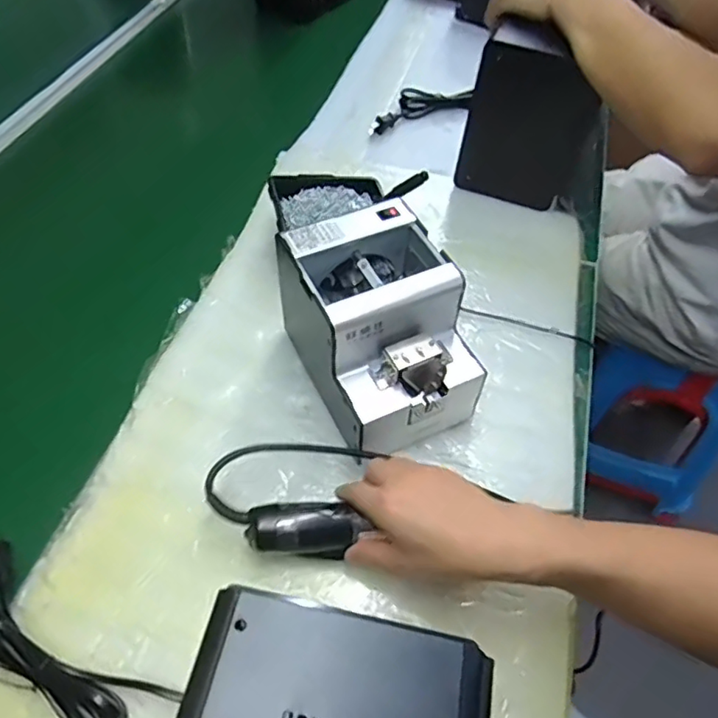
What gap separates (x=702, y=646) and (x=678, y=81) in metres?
0.479

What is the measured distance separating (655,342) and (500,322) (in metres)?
0.464

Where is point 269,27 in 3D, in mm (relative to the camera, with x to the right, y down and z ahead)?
(-192, -711, 1260)

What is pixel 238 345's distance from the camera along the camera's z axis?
62.2 cm

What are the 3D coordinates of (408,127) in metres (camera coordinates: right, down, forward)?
(0.076, -0.360, 0.912)

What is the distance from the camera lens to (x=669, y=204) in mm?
918

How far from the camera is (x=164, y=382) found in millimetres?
581

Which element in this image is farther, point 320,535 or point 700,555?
point 320,535

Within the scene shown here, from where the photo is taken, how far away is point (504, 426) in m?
0.586

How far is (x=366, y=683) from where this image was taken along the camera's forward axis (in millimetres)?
258

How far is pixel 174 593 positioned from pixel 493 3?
73.4cm

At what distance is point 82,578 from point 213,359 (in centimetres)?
23.6

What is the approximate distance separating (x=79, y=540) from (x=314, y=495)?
0.659 ft

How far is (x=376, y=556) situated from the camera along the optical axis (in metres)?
0.447

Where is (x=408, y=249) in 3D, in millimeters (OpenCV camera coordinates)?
(46, -103, 553)

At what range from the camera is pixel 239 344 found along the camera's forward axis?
2.045 ft

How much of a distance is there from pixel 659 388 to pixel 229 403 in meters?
0.874

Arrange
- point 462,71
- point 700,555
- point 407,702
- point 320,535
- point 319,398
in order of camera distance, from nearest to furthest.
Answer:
point 407,702 → point 700,555 → point 320,535 → point 319,398 → point 462,71

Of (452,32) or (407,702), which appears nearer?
(407,702)

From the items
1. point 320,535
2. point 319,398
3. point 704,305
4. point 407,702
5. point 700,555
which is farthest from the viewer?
point 704,305

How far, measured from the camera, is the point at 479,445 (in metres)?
0.569

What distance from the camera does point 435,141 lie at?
3.026 ft

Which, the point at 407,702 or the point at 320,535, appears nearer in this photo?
the point at 407,702
